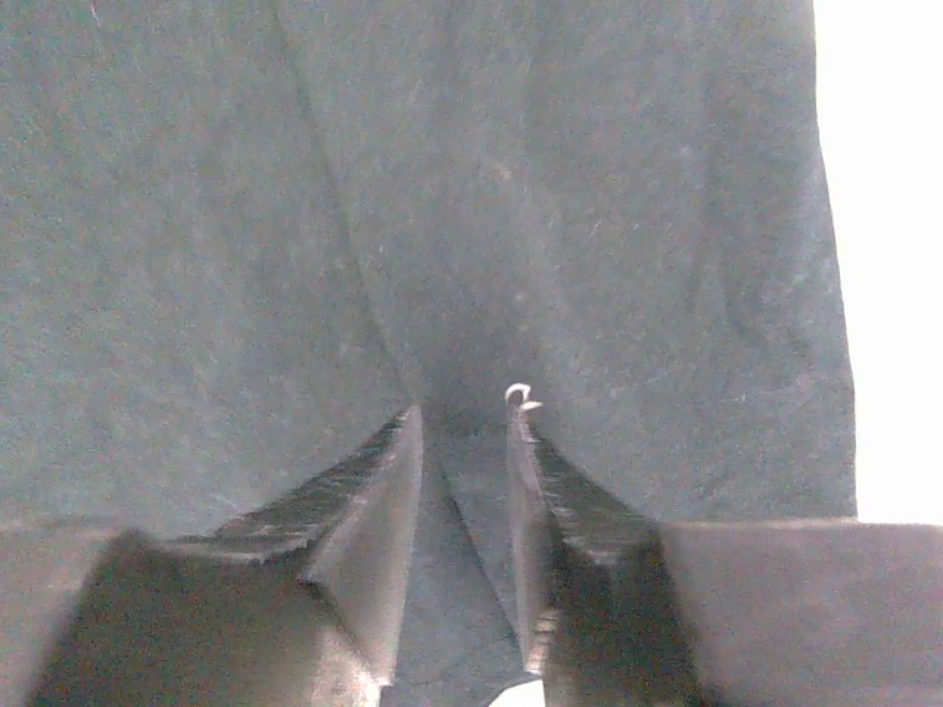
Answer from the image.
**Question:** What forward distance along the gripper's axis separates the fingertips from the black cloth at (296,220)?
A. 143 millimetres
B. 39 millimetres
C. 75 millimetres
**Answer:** B

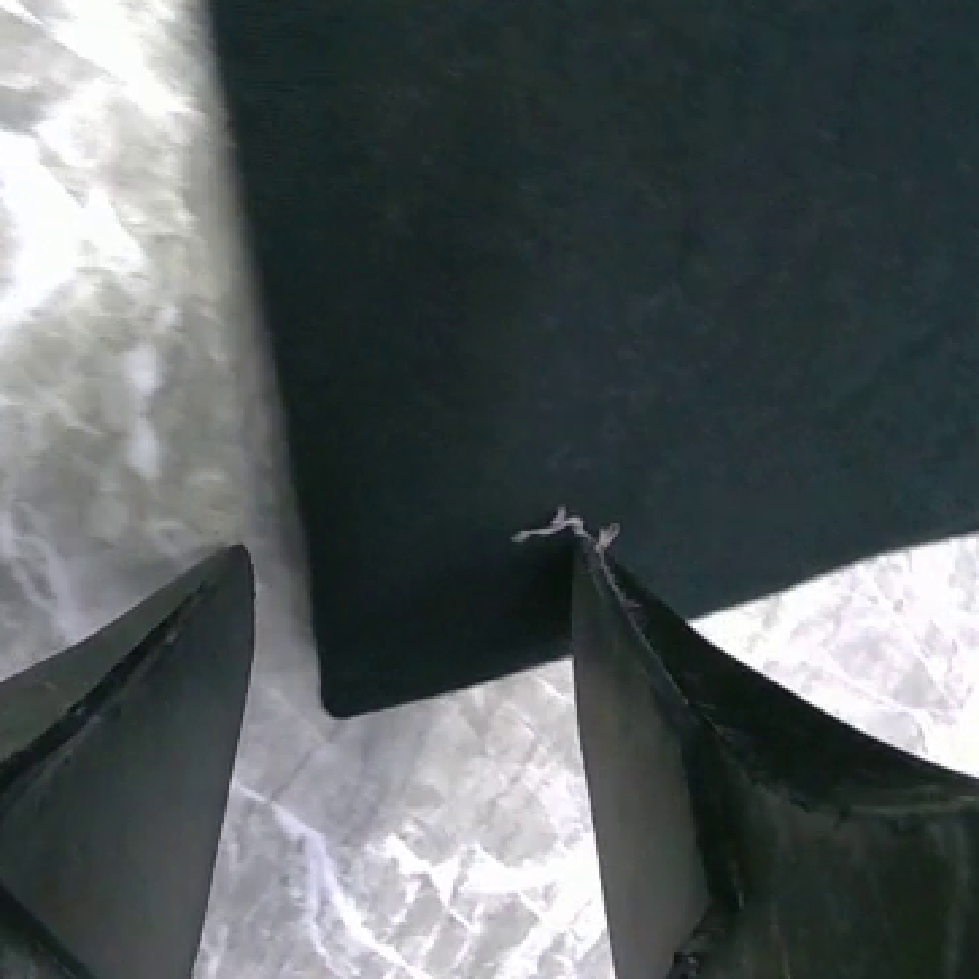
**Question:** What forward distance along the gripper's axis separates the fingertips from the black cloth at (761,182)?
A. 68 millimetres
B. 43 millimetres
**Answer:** B

